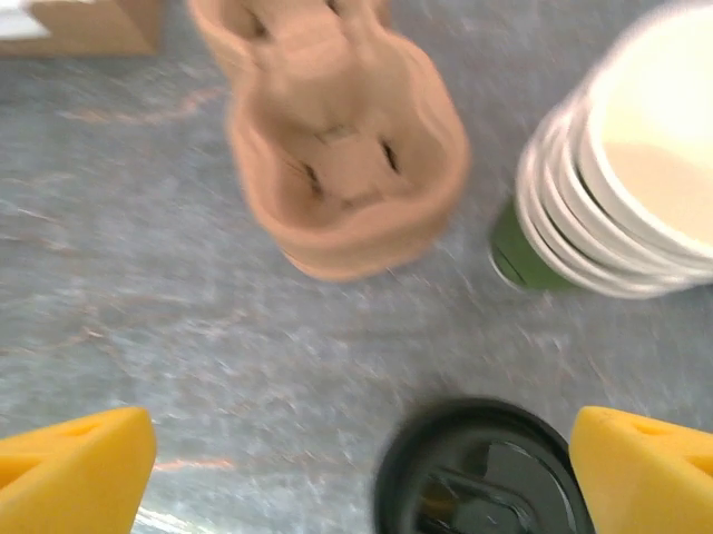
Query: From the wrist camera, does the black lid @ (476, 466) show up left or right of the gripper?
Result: right
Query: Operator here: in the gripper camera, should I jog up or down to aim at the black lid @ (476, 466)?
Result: down
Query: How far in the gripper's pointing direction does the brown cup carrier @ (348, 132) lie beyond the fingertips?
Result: approximately 18.4 cm
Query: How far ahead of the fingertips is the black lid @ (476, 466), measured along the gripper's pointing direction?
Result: approximately 4.5 cm
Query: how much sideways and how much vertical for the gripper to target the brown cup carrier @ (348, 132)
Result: left 0.8 cm; up 3.1 cm
